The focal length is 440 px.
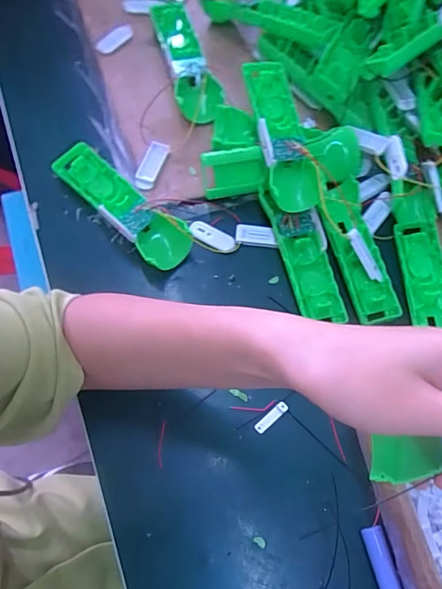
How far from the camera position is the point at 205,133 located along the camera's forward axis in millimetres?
561

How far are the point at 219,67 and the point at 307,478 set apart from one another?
0.511 metres

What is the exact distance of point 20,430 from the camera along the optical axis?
1.234 ft

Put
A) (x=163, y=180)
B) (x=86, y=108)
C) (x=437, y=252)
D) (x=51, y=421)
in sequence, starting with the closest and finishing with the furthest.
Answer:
1. (x=51, y=421)
2. (x=437, y=252)
3. (x=163, y=180)
4. (x=86, y=108)

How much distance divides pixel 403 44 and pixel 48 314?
43.5 centimetres

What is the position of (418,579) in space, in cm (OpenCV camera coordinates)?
(14.2, 20.5, 26.4)

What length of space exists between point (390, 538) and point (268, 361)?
227mm

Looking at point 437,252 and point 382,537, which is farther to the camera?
point 437,252

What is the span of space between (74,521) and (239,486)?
0.202 metres

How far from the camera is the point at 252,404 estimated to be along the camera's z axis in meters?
0.401

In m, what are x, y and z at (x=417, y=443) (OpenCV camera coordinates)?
(0.103, 0.080, 0.211)

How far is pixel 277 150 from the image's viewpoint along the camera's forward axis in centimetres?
46.7

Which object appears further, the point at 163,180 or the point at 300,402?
the point at 163,180

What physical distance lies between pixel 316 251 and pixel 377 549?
28.9 cm

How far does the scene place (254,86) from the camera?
0.526 meters

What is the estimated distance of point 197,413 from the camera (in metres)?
0.398

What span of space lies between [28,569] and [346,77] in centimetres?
59.9

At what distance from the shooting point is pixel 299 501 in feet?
1.166

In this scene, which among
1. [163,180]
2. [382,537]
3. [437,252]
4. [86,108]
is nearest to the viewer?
[382,537]

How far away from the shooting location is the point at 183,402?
1.323ft

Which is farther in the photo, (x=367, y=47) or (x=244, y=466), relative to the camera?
(x=367, y=47)

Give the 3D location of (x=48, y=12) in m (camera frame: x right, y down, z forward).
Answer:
(-0.200, -0.309, 0.651)

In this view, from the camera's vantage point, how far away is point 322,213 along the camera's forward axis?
0.473m
